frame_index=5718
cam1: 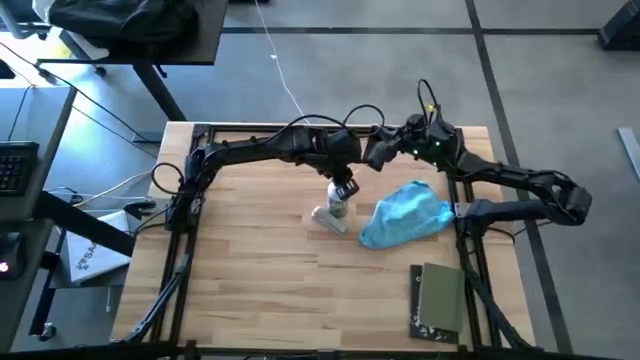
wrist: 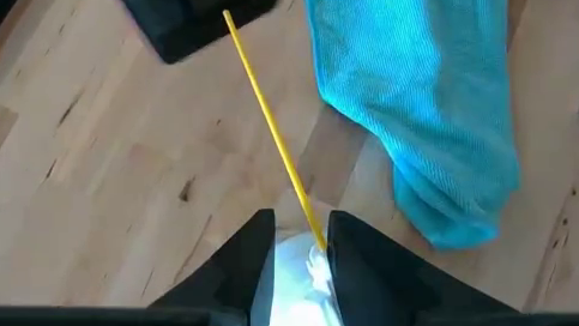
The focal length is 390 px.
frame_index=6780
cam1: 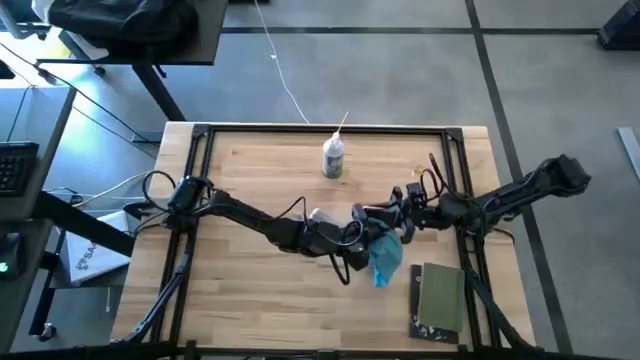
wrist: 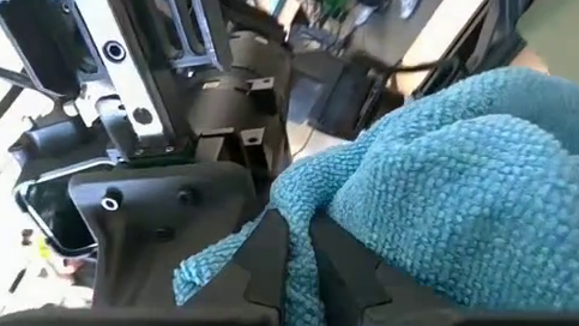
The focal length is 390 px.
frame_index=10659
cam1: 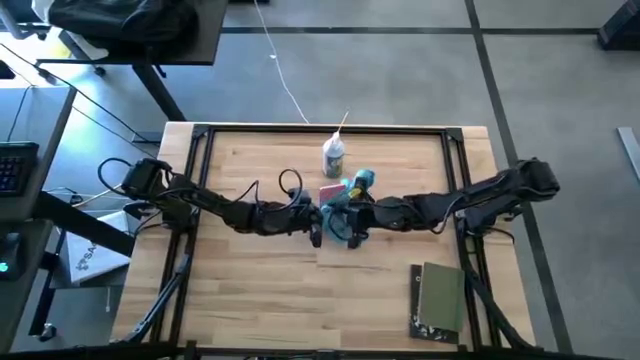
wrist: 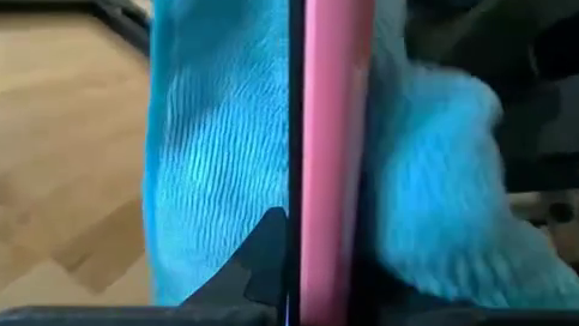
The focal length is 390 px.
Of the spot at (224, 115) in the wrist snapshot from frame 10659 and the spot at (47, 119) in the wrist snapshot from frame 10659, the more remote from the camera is the spot at (47, 119) in the wrist snapshot from frame 10659.
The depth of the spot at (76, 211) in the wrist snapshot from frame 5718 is 258 millimeters.
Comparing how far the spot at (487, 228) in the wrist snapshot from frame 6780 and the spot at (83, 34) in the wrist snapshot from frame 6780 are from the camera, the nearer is the spot at (487, 228) in the wrist snapshot from frame 6780.
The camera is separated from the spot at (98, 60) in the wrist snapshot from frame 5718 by 271 millimeters.
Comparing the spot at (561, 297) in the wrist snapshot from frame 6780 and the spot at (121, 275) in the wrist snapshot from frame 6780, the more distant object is the spot at (121, 275) in the wrist snapshot from frame 6780.
